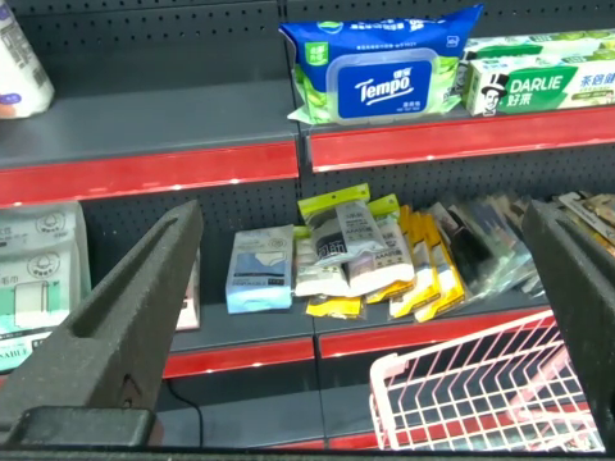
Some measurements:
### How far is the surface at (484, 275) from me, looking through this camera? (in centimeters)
~75.3 centimeters

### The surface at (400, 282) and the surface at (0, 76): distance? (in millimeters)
~627 millimeters

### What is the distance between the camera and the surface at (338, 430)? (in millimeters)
~995 millimeters

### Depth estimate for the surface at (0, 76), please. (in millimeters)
~480 millimeters

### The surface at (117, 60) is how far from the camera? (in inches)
~24.6 inches

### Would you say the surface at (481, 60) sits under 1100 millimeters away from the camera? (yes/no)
yes

